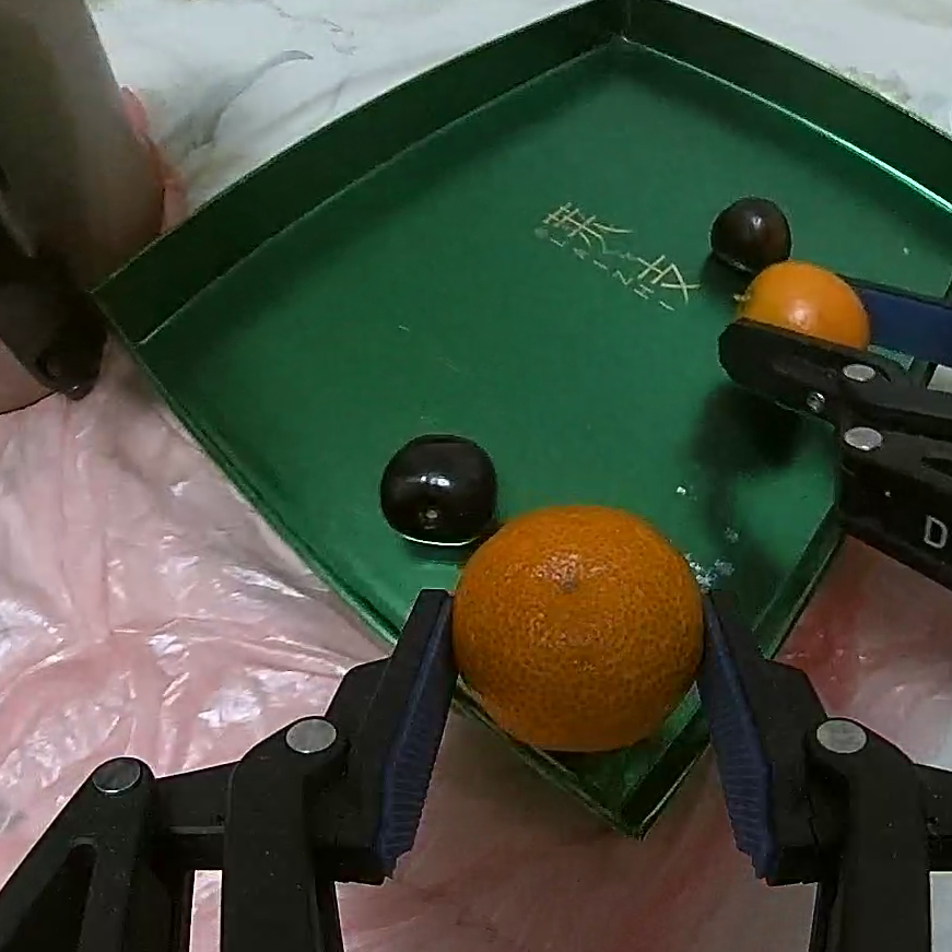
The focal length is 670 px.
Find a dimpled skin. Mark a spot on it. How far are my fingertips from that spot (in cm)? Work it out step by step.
Where the fingertips would meet: at (569, 610), depth: about 13.1 cm
Dimpled skin: at (576, 612), depth: about 9.9 cm
Forward = object depth - fingertip depth = 9.9 - 13.1 = -3.2 cm
Right of the fingertips: about 0.1 cm
Down from the fingertips: about -0.8 cm
Total distance = sqrt(forward^2 + right^2 + down^2) = sqrt((-3.2)^2 + 0.1^2 + (-0.8)^2) = 3.3 cm
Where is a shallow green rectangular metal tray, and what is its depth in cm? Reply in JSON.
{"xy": [479, 257], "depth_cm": 22.6}
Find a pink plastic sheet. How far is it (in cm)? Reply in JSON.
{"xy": [42, 592], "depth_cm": 15.4}
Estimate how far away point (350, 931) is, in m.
0.114
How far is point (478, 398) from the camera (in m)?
0.197
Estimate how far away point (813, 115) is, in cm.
28.3
